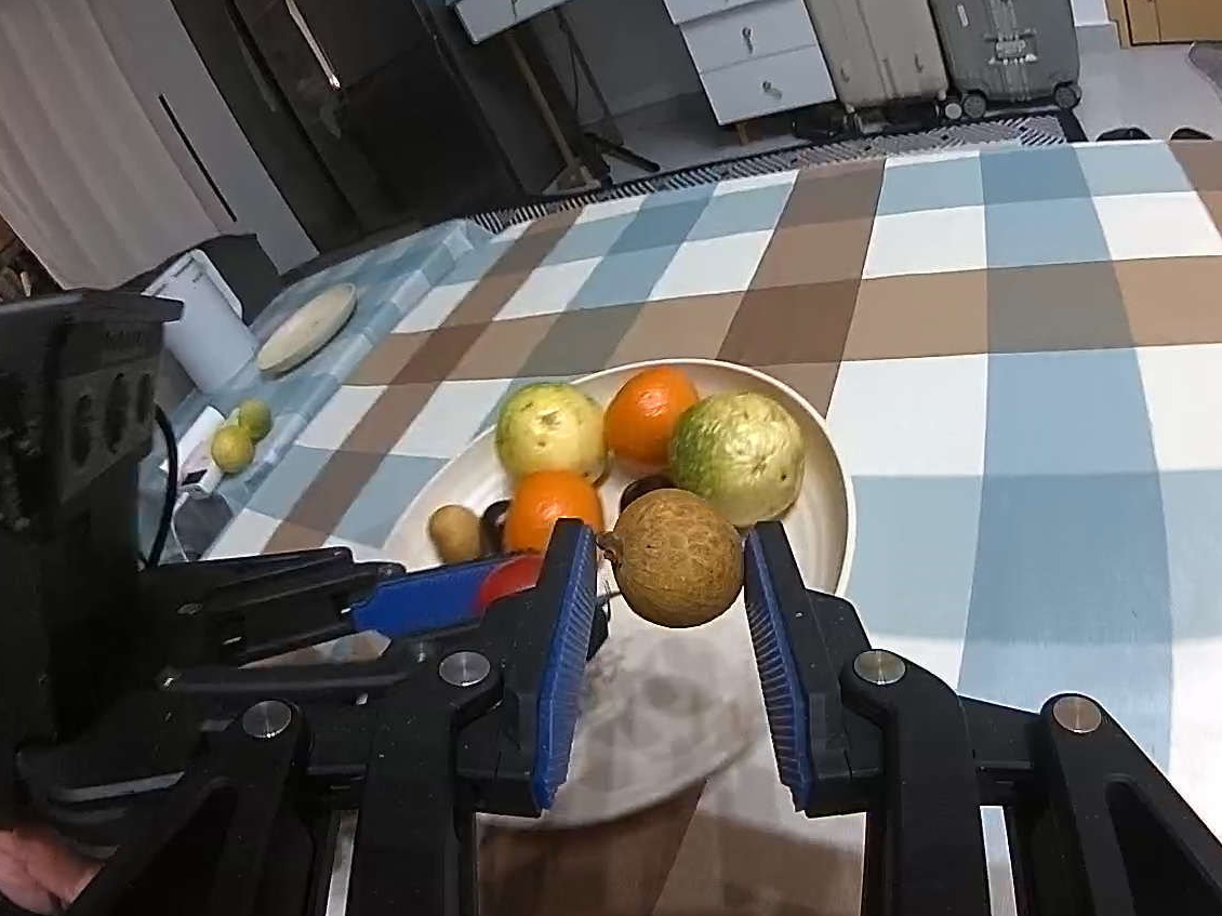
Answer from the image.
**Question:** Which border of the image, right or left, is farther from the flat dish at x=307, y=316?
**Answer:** Right

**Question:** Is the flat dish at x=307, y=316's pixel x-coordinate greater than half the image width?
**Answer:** No

